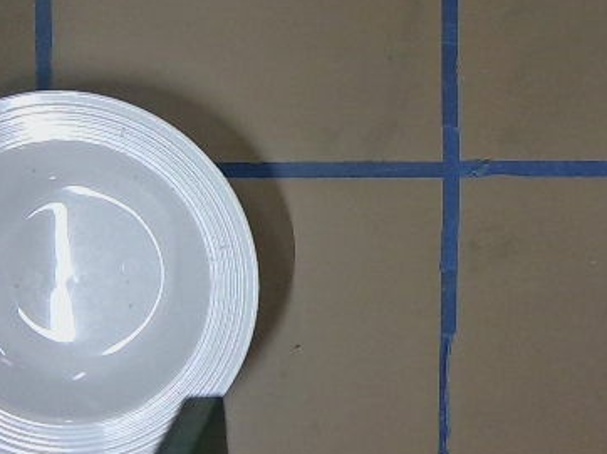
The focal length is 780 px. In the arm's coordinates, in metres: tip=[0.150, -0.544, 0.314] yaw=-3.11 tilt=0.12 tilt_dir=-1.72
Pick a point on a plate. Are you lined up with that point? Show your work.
Plate: pixel (64, 285)
Going straight down, the gripper lands at: (412, 225)
Offset right in the picture ≈ -0.211 m
Offset up in the picture ≈ -0.028 m
Picture right, in the arm's axes = (cos(yaw), sin(yaw)) = (cos(-3.11), sin(-3.11)) = (-1.000, -0.032)
Picture up, in the arm's axes = (-sin(yaw), cos(yaw)) = (0.032, -1.000)
Move = offset right × picture right + offset up × picture up = -0.211 × (-1.000, -0.032) + (-0.028) × (0.032, -1.000) = (0.210, 0.035) m
Target = tip + move = (0.150, -0.544) + (0.210, 0.035) = (0.360, -0.509) m
Distance to move = √(0.210² + 0.035²) = 0.213 m
Lined up (within 0.02 m)? 0.213 ≥ 0.02, so no
